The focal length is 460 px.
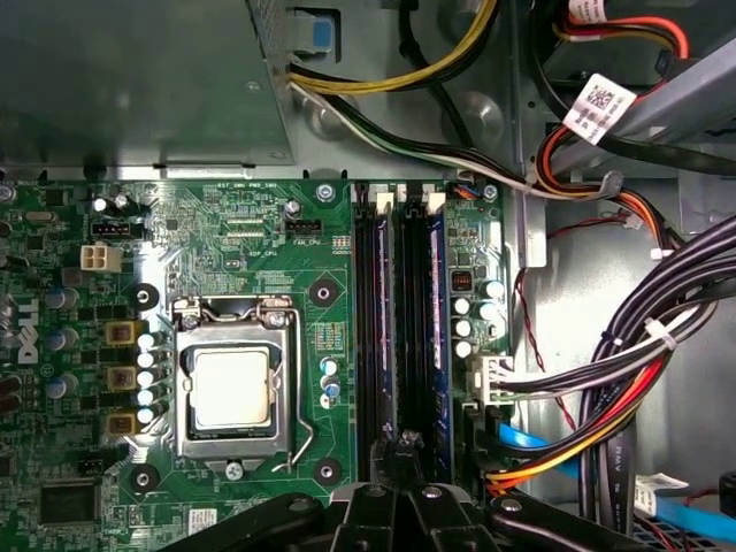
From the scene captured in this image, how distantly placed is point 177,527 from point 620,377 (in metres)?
0.180

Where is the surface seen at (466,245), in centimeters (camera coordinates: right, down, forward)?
(4.4, -1.6, 20.1)

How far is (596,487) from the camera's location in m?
0.152

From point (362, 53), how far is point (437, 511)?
197 millimetres

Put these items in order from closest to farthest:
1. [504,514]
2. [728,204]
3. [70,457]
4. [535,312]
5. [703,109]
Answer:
[504,514], [703,109], [728,204], [70,457], [535,312]

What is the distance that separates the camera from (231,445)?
7.31 inches

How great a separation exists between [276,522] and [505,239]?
16.2cm

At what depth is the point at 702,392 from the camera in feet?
0.740

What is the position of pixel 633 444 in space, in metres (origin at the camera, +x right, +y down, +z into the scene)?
(0.087, 0.053, 0.148)

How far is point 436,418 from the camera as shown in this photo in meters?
0.180

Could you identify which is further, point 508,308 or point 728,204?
point 508,308

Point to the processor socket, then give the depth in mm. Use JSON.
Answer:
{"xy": [234, 385], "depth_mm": 186}

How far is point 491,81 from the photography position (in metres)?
0.218

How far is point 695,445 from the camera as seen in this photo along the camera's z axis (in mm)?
224

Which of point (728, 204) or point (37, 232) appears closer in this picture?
point (728, 204)

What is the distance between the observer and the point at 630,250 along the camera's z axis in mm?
225

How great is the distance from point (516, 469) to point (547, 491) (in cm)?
6.8

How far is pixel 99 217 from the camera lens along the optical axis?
0.190 m
